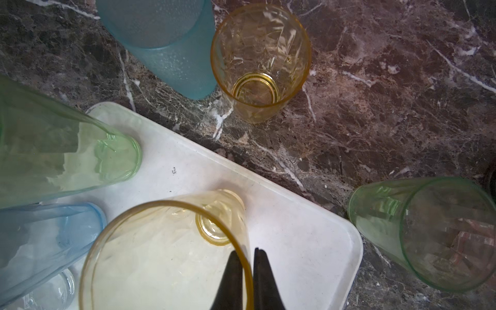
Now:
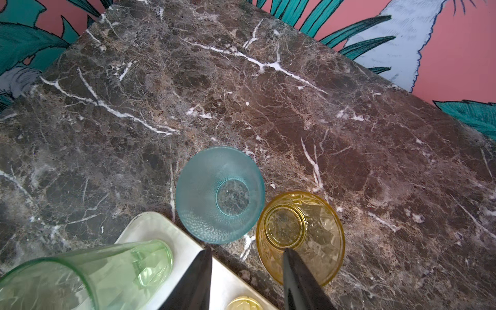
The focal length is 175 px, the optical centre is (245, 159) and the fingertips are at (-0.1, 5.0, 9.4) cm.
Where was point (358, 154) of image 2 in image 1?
[330, 11]
